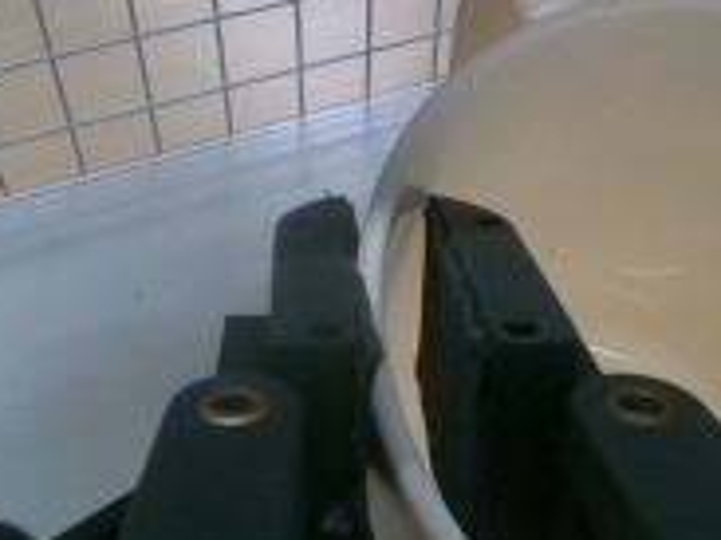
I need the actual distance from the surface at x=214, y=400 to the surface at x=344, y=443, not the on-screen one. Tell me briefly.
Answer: Just about 0.014 m.
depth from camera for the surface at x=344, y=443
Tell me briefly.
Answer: Estimated at 0.080 m.
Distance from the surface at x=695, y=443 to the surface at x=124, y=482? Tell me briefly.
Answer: ~0.160 m
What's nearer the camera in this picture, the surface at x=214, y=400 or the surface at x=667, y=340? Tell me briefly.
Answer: The surface at x=214, y=400, by the look of it.
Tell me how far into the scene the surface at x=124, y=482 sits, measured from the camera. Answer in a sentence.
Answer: That's 0.201 m.
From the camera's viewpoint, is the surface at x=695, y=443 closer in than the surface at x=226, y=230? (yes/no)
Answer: yes
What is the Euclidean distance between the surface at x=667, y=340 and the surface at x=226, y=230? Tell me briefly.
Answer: Around 0.128 m.
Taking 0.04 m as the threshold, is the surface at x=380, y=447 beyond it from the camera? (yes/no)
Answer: yes
